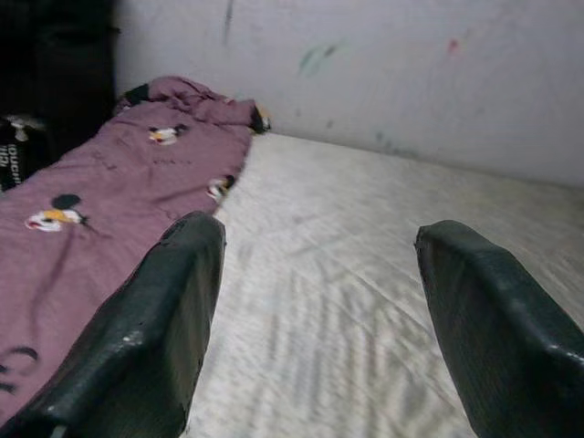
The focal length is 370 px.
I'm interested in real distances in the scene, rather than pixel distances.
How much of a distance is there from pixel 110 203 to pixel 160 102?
636 mm

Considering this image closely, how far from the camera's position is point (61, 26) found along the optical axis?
0.96m

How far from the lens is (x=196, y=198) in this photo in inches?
33.64

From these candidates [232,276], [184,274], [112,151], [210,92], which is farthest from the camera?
[210,92]

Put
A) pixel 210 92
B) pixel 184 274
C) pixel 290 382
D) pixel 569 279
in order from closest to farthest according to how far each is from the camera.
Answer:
pixel 184 274 → pixel 290 382 → pixel 569 279 → pixel 210 92

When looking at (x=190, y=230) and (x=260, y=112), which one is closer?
(x=190, y=230)

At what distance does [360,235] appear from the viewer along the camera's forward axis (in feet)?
2.86

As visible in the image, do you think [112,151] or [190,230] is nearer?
[190,230]

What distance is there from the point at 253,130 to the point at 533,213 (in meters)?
0.94

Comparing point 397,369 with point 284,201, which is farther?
point 284,201

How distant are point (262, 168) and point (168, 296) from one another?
105.6 centimetres

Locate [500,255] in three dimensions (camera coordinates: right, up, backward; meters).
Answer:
(0.042, -0.008, -0.075)

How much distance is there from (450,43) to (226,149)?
0.81 metres

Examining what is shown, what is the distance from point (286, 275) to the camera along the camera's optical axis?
0.71 meters

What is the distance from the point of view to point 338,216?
93.0 centimetres

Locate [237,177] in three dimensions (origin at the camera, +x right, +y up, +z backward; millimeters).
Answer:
(-151, 104, -1025)

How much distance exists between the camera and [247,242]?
0.78m

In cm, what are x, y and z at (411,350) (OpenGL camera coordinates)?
(19.2, -21.8, -60.0)

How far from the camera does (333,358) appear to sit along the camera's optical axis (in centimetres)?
56.4

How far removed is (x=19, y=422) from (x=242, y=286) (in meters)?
0.63

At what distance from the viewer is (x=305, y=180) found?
3.551 feet

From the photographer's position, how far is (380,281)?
0.74 meters

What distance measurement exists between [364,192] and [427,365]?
1.912ft
